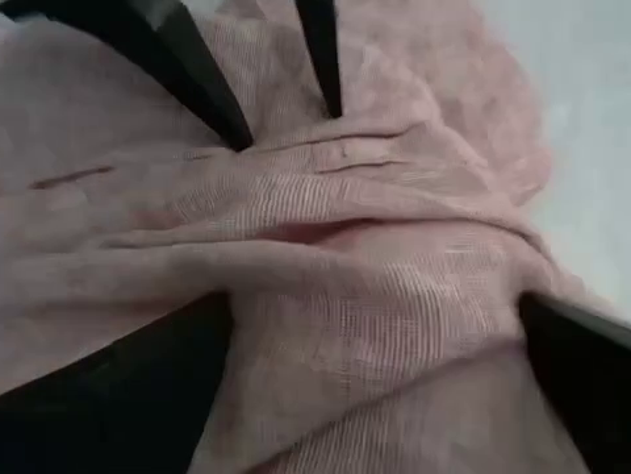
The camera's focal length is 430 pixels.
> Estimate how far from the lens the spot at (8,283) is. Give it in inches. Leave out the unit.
5.6
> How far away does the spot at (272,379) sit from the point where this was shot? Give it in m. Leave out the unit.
0.103
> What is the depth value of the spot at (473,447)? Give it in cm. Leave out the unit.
9.6
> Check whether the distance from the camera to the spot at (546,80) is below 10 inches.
Yes
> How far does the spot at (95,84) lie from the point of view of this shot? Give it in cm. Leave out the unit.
19.2
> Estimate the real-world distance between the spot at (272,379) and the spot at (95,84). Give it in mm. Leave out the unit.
159
